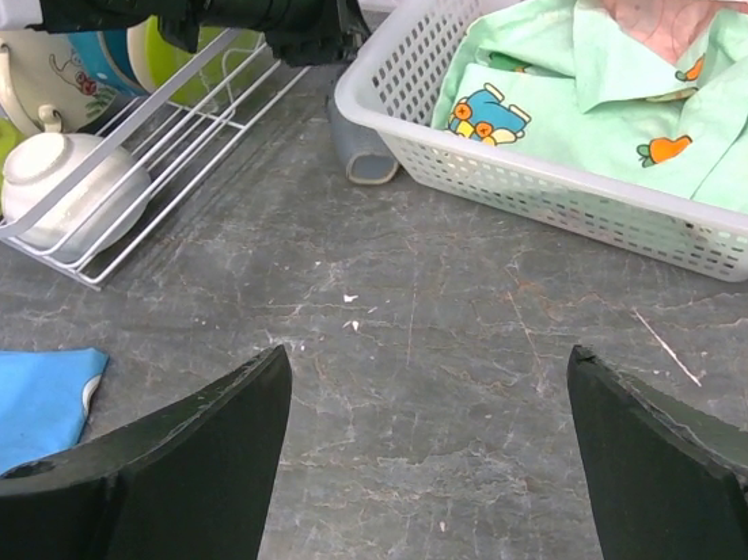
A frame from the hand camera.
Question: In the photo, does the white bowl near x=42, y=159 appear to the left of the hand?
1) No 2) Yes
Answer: 2

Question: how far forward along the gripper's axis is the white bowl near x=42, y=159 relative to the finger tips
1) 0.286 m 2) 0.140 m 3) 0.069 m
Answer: 1

